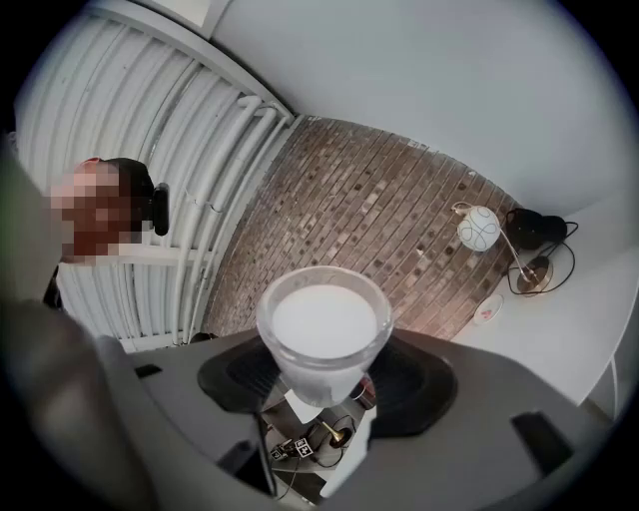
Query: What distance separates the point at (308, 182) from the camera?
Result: It's 100.1 centimetres away.
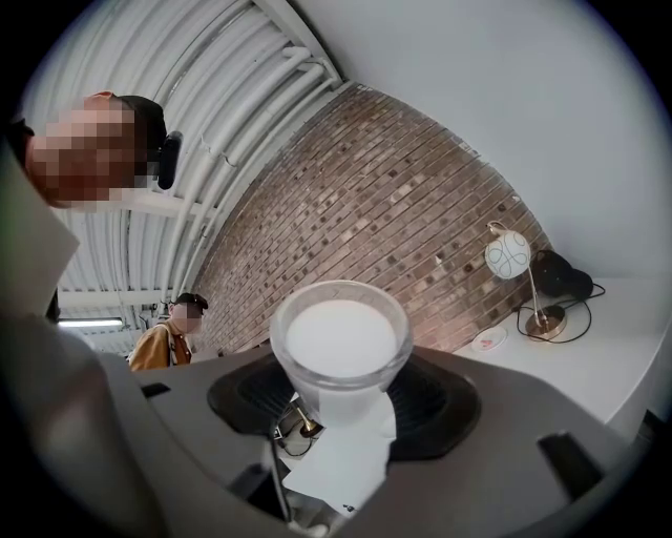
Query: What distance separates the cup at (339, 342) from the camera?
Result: It's 6.2 centimetres away.
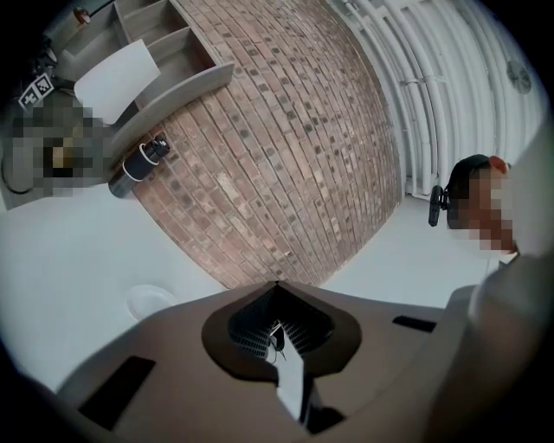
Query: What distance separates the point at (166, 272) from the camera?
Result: It's 35.4 centimetres away.
